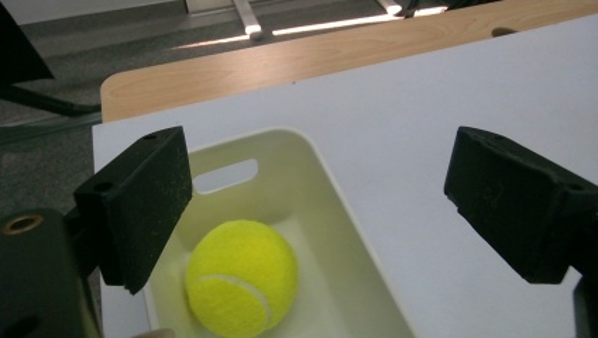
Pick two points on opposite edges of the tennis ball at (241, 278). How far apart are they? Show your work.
Real size ≈ 6.2 cm
Endpoints: (184, 278), (296, 278)
Size in pixels = 296 − 184 = 112 px
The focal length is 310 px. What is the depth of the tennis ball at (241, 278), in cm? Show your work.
Depth = focal length × real size ÷ size in pixels = 310 × 6.2 ÷ 112 = 17.2 cm
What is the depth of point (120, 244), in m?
0.067
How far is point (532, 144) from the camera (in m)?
0.302
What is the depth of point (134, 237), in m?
0.069
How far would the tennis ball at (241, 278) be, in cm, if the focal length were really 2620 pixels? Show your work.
Depth = focal length × real size ÷ size in pixels = 2620 × 6.2 ÷ 112 = 145.0 cm
